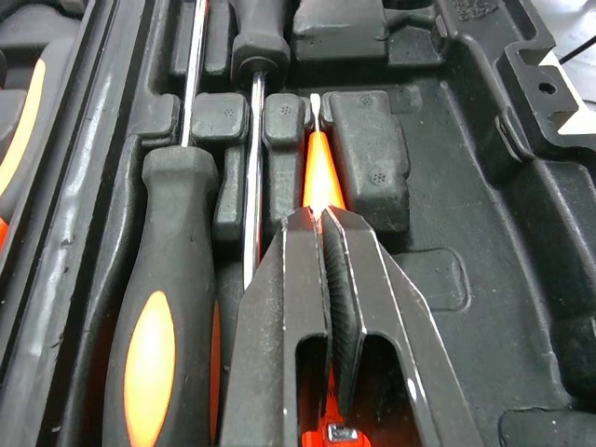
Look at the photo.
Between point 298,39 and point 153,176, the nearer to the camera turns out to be point 153,176.
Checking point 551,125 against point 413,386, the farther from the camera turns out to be point 551,125.
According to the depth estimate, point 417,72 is 0.137 m from the camera.
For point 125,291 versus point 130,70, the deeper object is point 130,70.
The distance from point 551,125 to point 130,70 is 0.132 m.
